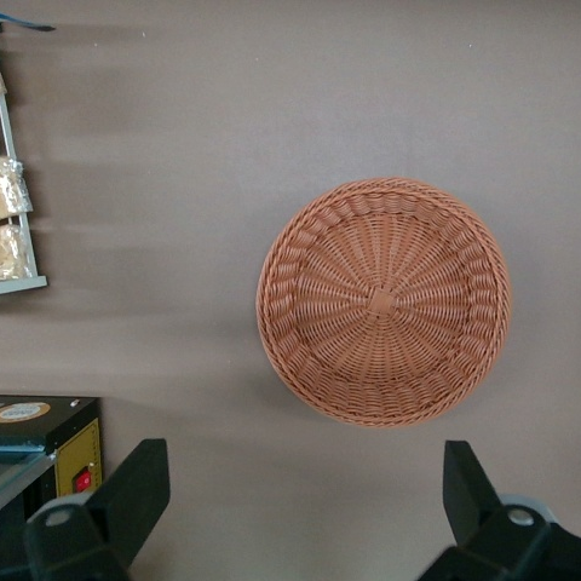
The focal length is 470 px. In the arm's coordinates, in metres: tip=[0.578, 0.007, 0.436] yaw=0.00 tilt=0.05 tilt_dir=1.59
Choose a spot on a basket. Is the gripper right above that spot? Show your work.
Basket: at (383, 305)
Spot straight below the gripper: (333, 299)
Offset right in the picture ≈ 0.062 m
Offset up in the picture ≈ -0.008 m
Picture right, in the arm's axes = (cos(yaw), sin(yaw)) = (cos(0.00), sin(0.00)) = (1.000, 0.000)
Picture up, in the arm's axes = (-sin(yaw), cos(yaw)) = (0.000, 1.000)
Move = offset right × picture right + offset up × picture up = 0.062 × (1.000, 0.000) + (-0.008) × (0.000, 1.000) = (0.062, -0.008) m
Goal = tip + move = (0.578, 0.007) + (0.062, -0.008) = (0.640, -0.001) m
Length of the move = √(0.062² + (-0.008)²) = 0.063 m
Lined up (within 0.02 m)? 0.063 ≥ 0.02, so no
